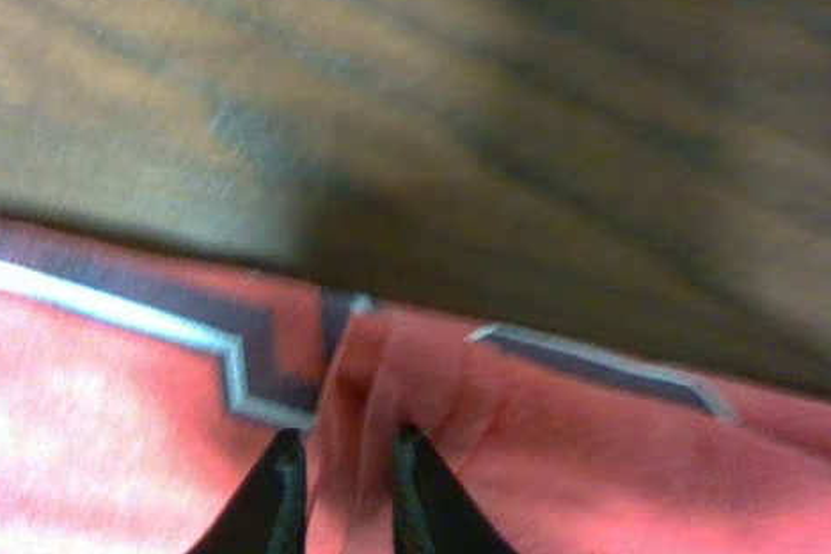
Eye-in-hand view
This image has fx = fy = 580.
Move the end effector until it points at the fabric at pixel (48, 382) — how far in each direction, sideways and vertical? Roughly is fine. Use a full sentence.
Lining up the fingers on the fabric at pixel (48, 382) means moving them 52 mm to the left and 9 mm up.
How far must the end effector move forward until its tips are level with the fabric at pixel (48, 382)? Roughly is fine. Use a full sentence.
The along-axis distance from the fingertips to the fabric at pixel (48, 382) works out to 11 mm.
